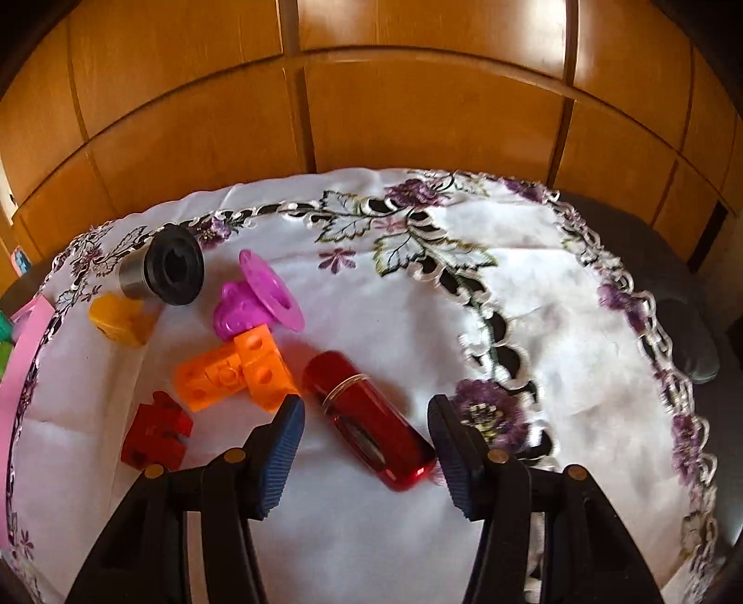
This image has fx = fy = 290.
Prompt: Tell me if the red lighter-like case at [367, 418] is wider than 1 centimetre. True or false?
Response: true

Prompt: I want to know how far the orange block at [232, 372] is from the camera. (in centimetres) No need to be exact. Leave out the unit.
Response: 13

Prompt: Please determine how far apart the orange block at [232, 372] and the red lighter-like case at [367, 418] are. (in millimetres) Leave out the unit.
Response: 71

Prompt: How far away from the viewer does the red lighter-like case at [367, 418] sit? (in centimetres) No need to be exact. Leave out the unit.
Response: 11

